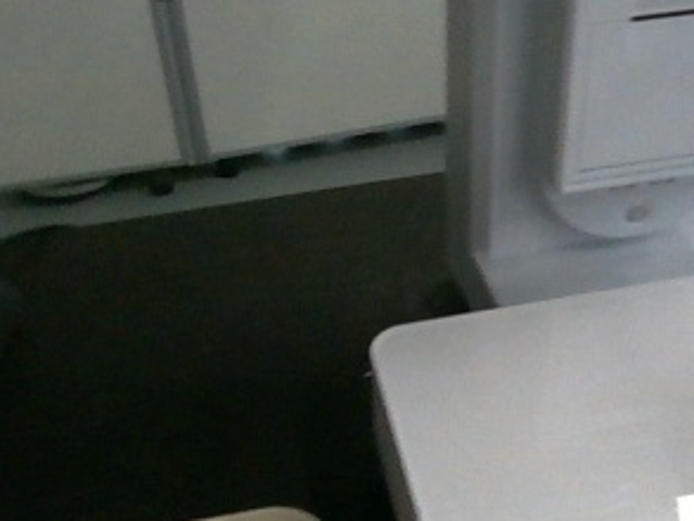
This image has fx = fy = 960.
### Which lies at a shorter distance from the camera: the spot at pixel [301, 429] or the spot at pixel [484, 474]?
spot at pixel [484, 474]

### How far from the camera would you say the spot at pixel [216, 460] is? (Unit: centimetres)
54.0

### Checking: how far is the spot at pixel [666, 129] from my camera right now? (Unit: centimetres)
49.6

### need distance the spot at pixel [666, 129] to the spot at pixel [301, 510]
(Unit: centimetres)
27.5

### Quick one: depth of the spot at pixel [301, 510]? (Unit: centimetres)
48.8

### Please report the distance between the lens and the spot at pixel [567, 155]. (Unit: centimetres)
49.3

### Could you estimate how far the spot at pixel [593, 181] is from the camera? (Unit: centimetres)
50.5

